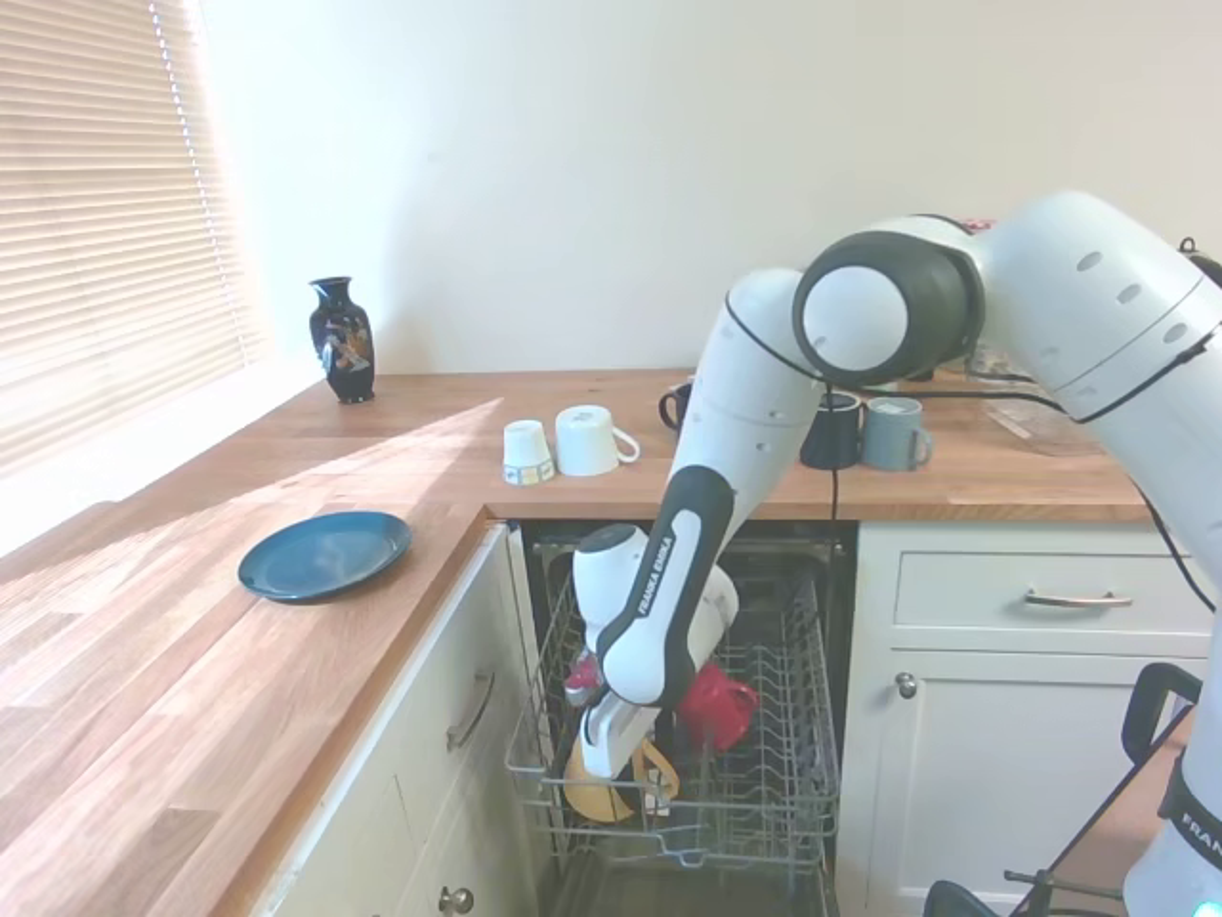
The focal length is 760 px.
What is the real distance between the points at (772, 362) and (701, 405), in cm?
7.6
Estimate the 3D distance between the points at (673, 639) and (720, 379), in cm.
23.7
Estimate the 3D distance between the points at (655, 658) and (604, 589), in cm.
12.6
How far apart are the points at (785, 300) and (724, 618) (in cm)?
33.9
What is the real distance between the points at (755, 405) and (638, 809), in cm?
54.0
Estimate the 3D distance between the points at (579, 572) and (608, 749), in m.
0.195
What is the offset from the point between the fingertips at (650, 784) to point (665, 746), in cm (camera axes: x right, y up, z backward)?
2.0, 4.1, -1.9
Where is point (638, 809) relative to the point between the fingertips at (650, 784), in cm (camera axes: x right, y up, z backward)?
-1.6, -0.9, 4.8
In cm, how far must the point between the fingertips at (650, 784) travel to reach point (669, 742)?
5.5
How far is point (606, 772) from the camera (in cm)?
82.1
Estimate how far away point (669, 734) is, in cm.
96.4
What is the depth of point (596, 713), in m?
0.822
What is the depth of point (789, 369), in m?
0.615
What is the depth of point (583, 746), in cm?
82.7
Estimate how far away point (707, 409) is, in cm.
65.2
